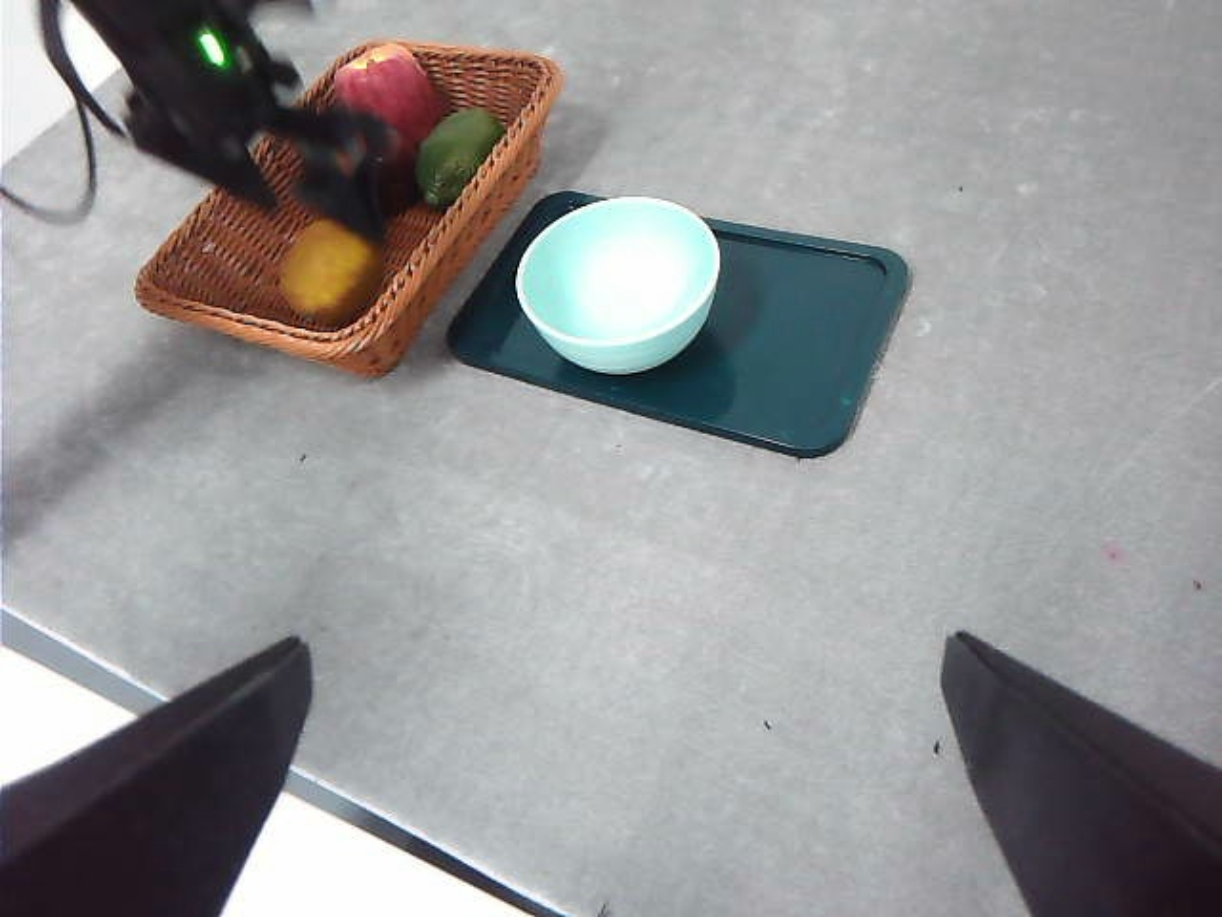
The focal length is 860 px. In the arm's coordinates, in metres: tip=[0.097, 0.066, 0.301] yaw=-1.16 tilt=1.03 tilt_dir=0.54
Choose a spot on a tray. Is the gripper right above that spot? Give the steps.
Tray: at (802, 344)
Spot straight below the gripper: below the picture
Offset right in the picture ≈ 0.050 m
Offset up in the picture ≈ 0.315 m
Picture right, in the arm's axes = (cos(yaw), sin(yaw)) = (cos(-1.16), sin(-1.16)) = (0.399, -0.917)
Picture up, in the arm's axes = (-sin(yaw), cos(yaw)) = (0.917, 0.399)
Move = offset right × picture right + offset up × picture up = 0.050 × (0.399, -0.917) + 0.315 × (0.917, 0.399) = (0.309, 0.080) m
Target = tip + move = (0.097, 0.066) + (0.309, 0.080) = (0.406, 0.146) m
Distance to move = √(0.309² + 0.080²) = 0.319 m
Lined up (within 0.02 m)? 0.319 ≥ 0.02, so no
